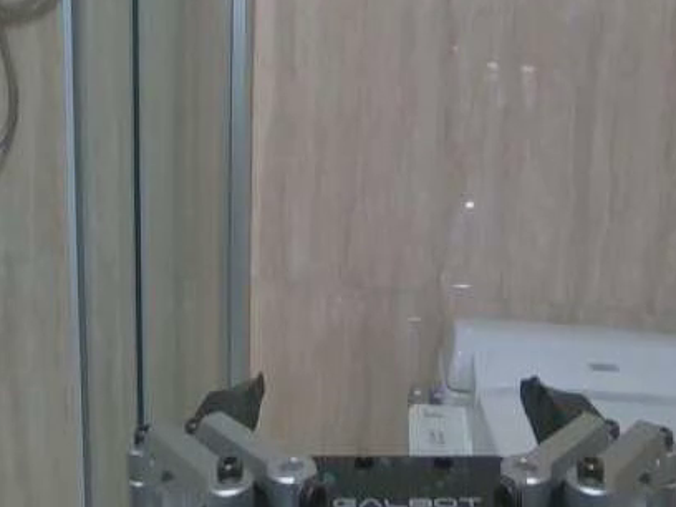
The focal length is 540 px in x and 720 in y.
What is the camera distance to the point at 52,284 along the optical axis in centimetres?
107.6

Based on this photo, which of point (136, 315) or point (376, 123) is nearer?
point (136, 315)

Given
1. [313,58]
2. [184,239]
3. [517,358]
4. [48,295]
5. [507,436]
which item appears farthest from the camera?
[48,295]

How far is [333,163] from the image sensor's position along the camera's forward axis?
39.43 inches

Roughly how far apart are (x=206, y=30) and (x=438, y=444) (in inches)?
24.53

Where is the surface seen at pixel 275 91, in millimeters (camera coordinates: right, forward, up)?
(-115, 997, 225)

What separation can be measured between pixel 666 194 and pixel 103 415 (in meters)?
0.957

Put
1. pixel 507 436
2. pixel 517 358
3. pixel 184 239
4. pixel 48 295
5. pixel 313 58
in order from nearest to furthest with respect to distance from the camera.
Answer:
pixel 507 436, pixel 517 358, pixel 184 239, pixel 313 58, pixel 48 295

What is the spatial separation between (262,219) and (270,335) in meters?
0.168

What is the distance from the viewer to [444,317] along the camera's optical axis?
102.1 cm

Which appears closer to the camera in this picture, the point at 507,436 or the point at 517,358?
the point at 507,436

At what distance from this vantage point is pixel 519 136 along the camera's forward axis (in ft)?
3.159

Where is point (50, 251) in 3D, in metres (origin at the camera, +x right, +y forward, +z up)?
(-0.552, 1.070, 0.005)

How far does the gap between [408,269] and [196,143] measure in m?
0.416

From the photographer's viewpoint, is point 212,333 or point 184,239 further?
point 212,333

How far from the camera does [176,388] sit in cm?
87.7

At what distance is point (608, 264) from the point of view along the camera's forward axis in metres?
0.982

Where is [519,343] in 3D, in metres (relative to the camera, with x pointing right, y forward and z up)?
(0.283, 0.825, -0.105)

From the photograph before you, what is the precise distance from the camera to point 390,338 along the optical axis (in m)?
1.030

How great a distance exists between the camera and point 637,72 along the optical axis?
922mm

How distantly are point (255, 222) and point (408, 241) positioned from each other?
0.290m

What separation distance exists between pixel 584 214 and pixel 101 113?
80.9 centimetres

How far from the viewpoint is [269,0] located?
979 mm
